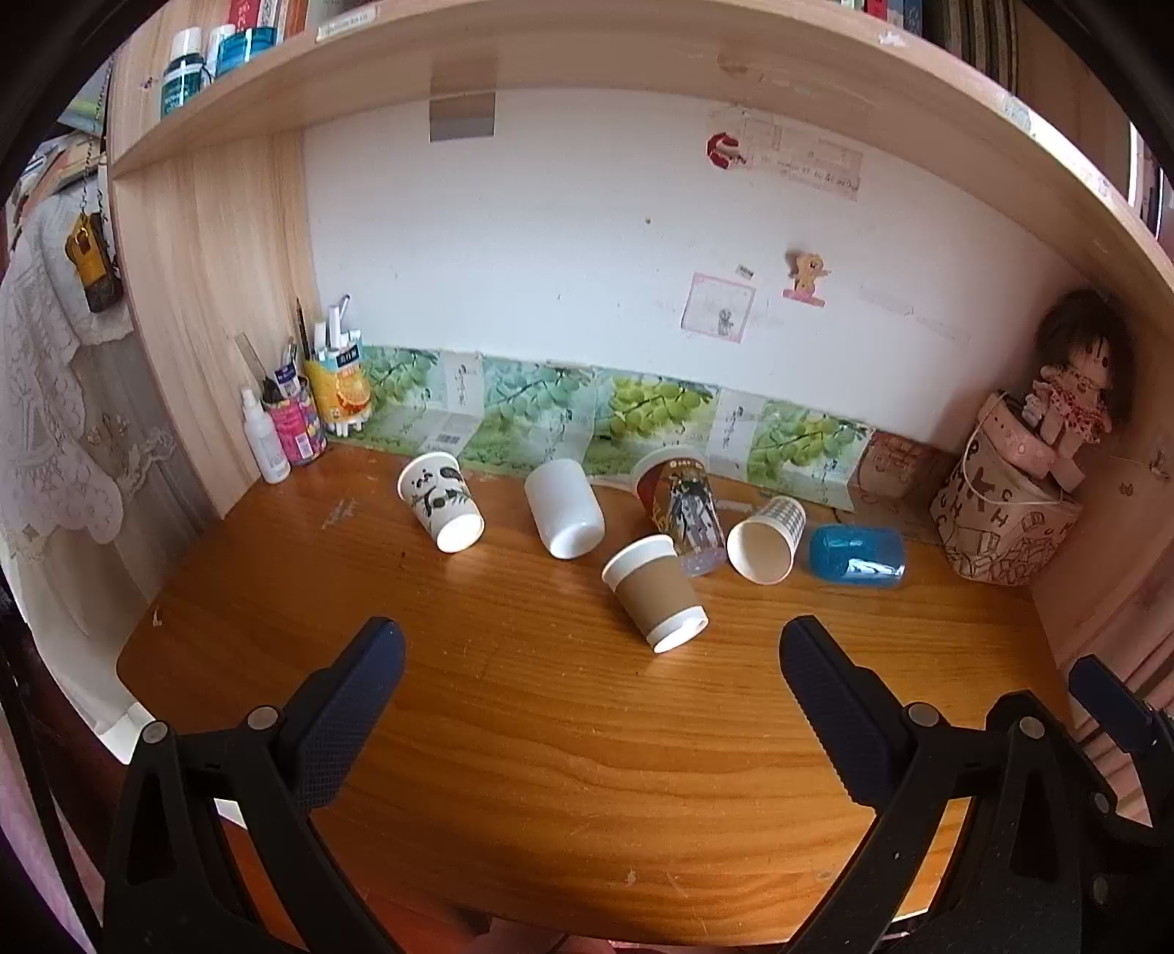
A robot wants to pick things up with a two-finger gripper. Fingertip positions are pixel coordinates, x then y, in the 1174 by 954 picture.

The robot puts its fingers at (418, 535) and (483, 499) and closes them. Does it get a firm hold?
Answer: Yes

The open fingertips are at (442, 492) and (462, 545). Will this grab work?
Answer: No

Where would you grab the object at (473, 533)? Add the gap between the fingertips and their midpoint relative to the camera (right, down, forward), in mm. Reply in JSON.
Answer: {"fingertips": [[404, 512], [476, 493]], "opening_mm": 77, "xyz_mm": [-151, 13, 444]}

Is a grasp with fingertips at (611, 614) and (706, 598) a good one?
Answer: Yes

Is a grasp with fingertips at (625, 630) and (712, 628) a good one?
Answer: Yes

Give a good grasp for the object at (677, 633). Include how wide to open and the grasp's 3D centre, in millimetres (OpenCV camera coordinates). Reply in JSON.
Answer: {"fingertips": [[613, 613], [701, 594]], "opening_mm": 82, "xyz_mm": [60, 97, 375]}

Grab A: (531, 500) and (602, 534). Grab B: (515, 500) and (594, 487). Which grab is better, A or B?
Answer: B

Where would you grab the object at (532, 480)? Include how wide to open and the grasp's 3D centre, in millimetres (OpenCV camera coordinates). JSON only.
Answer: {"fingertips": [[522, 517], [608, 516]], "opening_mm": 87, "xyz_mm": [-24, 27, 459]}

